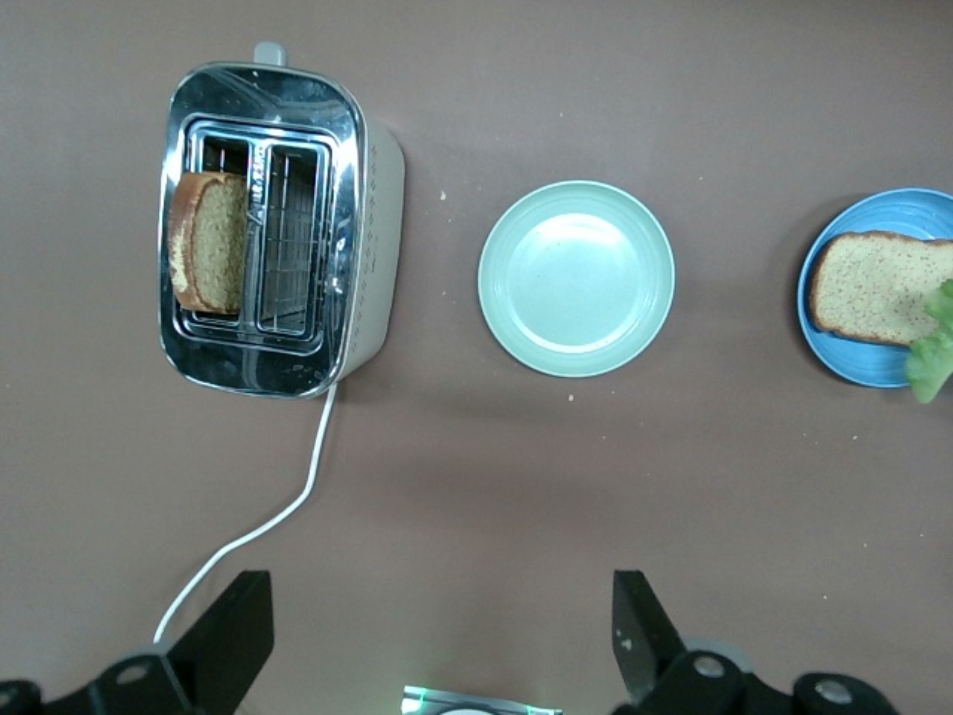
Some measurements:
Measured at the fingertips, my distance to the bread slice at (210, 201) is 14.0 in.
The along-axis distance from the fingertips to the toaster at (319, 163) works out to 10.8 in.
Measured left/right from the fingertips, the toaster at (319, 163) sits 4.3 in to the left.
